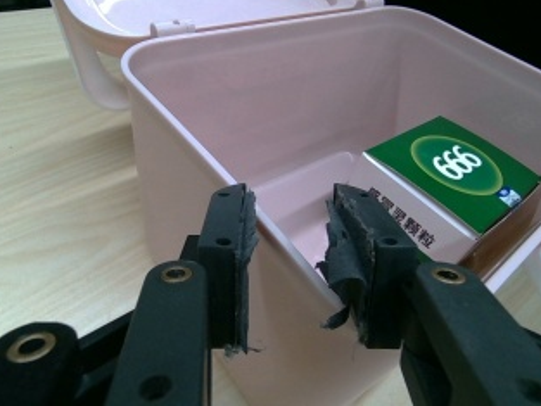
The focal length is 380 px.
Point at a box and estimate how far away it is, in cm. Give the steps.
Position in the image: (446, 182)
Edges: (399, 135), (493, 227)
Size in the image = √((493 - 399)² + (227 - 135)²) = 132 px
Actual size ≈ 7.5 cm
Distance = focal length × actual size / size in the image = 380 × 7.5 / 132 = 21.6 cm
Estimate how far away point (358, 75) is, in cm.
27.4
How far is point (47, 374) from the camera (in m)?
0.05
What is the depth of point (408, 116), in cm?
29.0
